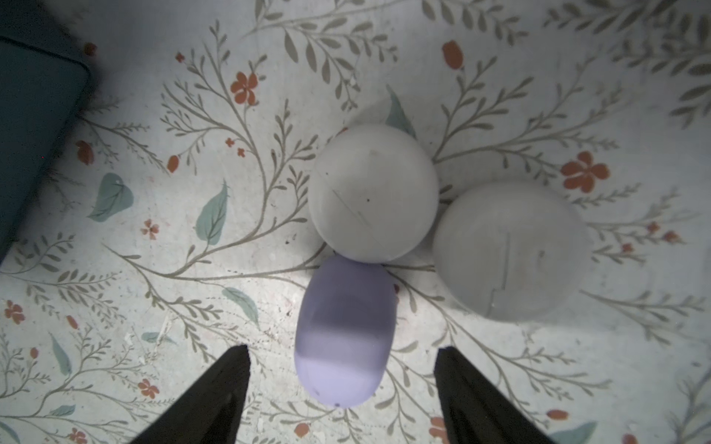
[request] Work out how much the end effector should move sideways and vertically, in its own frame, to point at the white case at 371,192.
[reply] right: 0.9 cm, up: 5.6 cm
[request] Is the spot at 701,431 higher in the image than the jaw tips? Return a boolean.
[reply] false
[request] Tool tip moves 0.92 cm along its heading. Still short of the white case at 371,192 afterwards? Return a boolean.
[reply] true
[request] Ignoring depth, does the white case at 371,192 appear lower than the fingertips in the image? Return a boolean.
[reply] false
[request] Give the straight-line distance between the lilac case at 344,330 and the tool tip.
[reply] 1.1 cm
